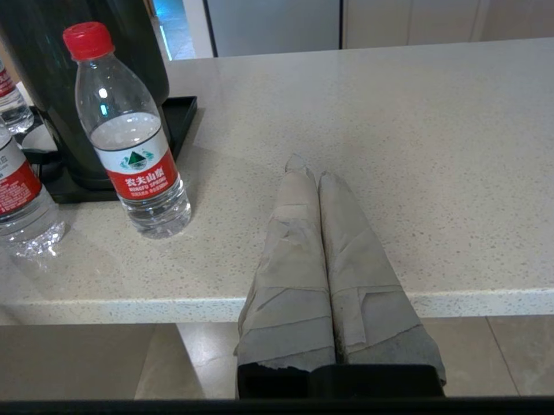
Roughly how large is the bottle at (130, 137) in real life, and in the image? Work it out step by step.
Actual span ≈ 20.3 cm
Endpoints: (74, 25), (177, 232)
Span in pixels = √((177 − 74)² + (232 − 25)²) = 231 px
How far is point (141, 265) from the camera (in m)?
0.37
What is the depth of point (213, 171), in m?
0.47
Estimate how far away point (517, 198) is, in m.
0.39
